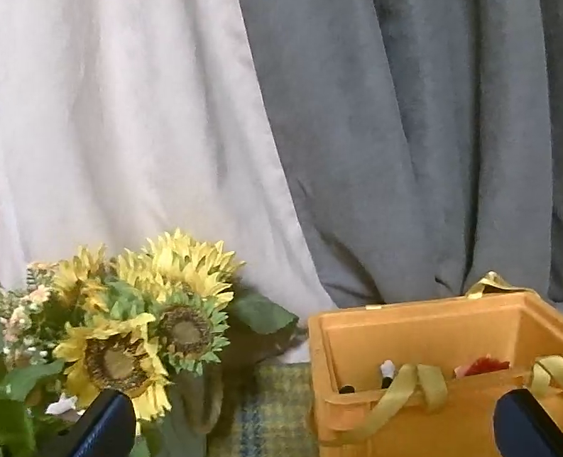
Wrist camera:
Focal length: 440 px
Report the depth value at the spot at pixel (x=77, y=133). Measure in inches. Roughly is fine. Just the number.
Answer: 18
Check whether the distance from the camera to the spot at pixel (x=8, y=223) is below 8 inches. Yes or no?
Answer: no
Please tell me the depth of the spot at pixel (x=134, y=19) as seen from the camera. Measure in inches. Roughly is fine. Just the number.
Answer: 18
Give the depth of the spot at pixel (x=439, y=402) relative to the camera. Measure in inches. Roughly is fine. Just the number.
Answer: 13
Nearer to camera: the spot at pixel (x=303, y=357), or the spot at pixel (x=351, y=430)?
Answer: spot at pixel (x=351, y=430)
What distance separates the spot at pixel (x=273, y=133) from the camera? Measure in inches. Roughly is fine. Just the number.
Answer: 21
